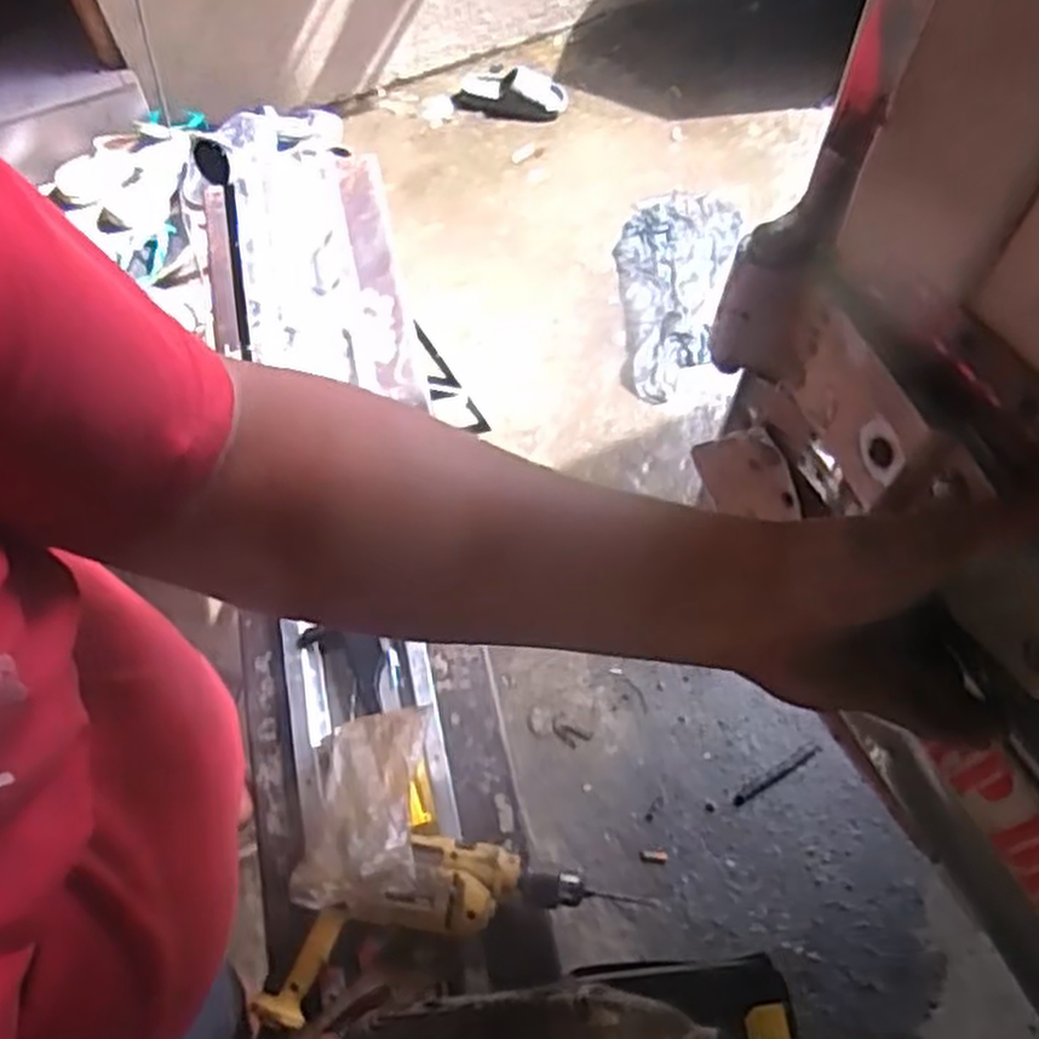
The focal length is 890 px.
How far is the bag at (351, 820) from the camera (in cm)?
84.1
